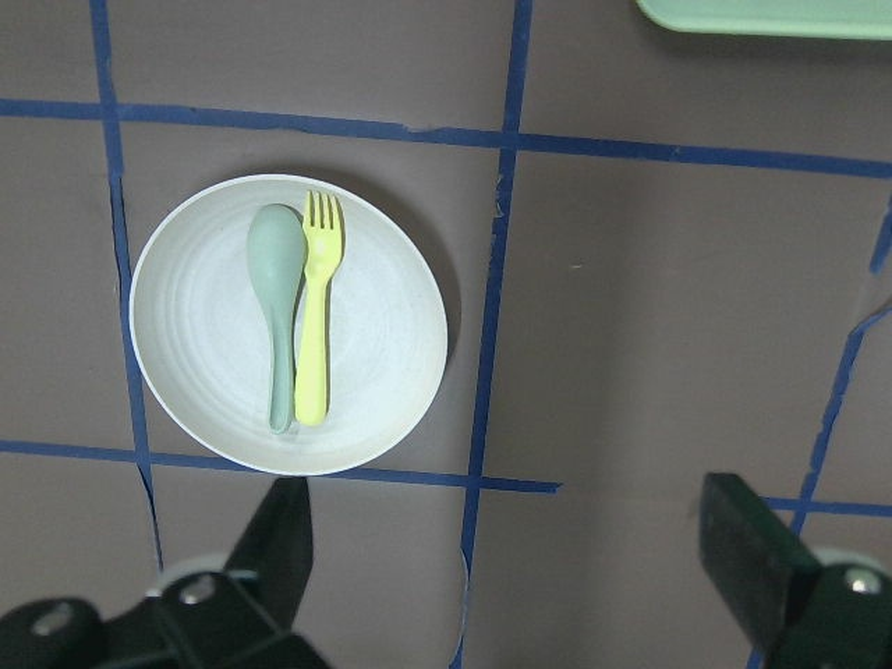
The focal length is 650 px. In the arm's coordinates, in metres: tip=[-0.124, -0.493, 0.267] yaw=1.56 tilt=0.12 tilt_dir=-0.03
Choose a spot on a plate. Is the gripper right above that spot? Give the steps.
Plate: pixel (200, 335)
Going straight down, the gripper lands at: (485, 258)
Error right in the image ≈ -0.189 m
Error up in the image ≈ -0.048 m
Image right, in the arm's axes = (cos(yaw), sin(yaw)) = (cos(1.56), sin(1.56)) = (0.011, 1.000)
Image up, in the arm's axes = (-sin(yaw), cos(yaw)) = (-1.000, 0.011)
Move = error right × image right + error up × image up = -0.189 × (0.011, 1.000) + (-0.048) × (-1.000, 0.011) = (0.046, -0.190) m
New position = tip + move = (-0.124, -0.493) + (0.046, -0.190) = (-0.078, -0.683) m
Distance to move = √(0.046² + (-0.190)²) = 0.195 m
Lined up (within 0.02 m)? 0.195 ≥ 0.02, so no
